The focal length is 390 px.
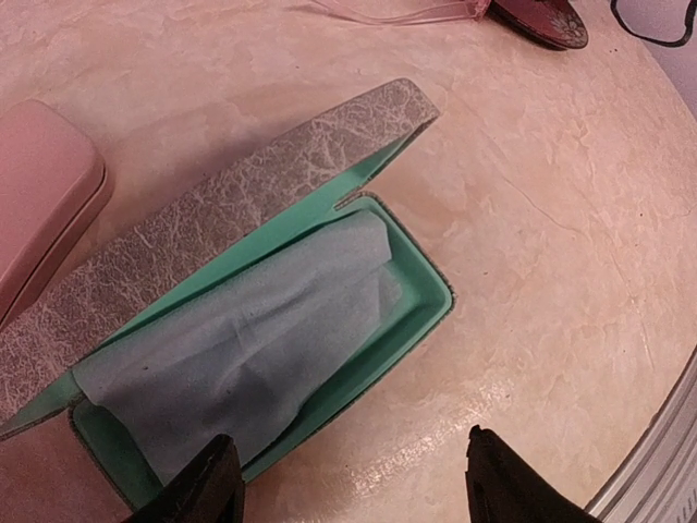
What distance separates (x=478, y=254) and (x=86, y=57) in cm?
25.6

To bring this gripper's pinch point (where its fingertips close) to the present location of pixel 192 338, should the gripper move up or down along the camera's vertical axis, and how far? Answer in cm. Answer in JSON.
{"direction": "up", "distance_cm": 2.3}

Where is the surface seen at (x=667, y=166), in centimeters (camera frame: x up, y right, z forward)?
(10.1, 33.4, 29.9)

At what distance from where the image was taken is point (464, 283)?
0.617 feet

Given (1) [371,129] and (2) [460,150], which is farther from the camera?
(2) [460,150]

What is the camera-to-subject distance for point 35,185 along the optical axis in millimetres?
115

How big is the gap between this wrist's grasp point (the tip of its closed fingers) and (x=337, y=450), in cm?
6.3

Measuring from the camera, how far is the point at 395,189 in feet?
0.633

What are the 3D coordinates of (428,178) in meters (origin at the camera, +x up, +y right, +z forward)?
(0.045, 0.042, 0.200)

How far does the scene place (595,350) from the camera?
0.201m

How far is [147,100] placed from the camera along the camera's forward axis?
172mm

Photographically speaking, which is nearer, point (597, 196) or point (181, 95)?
point (181, 95)

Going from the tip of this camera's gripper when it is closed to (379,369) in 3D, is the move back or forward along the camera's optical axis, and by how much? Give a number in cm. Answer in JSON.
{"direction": "forward", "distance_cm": 5.6}

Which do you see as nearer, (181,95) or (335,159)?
(335,159)

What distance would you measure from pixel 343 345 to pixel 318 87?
13.9 cm

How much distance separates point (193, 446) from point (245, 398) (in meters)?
0.029

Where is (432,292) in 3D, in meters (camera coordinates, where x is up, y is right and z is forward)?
(-0.013, 0.037, 0.168)

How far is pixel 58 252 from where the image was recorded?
0.132m

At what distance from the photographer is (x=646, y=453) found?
0.191 metres

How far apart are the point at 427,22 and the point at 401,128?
0.208m

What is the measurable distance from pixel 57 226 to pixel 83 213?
0.015 meters

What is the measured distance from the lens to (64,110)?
158mm

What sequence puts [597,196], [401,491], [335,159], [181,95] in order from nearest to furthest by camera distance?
1. [335,159]
2. [401,491]
3. [181,95]
4. [597,196]

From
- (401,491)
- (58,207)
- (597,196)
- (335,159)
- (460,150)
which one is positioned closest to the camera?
(335,159)

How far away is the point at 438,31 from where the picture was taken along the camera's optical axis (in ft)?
0.807

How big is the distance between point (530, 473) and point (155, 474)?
133 millimetres

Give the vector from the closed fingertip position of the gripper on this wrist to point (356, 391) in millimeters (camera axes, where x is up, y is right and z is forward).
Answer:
(0, 2, 53)
